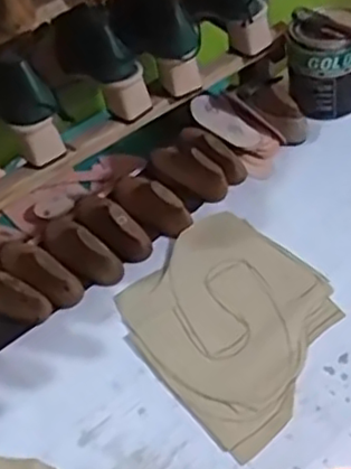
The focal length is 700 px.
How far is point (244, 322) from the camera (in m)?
0.811
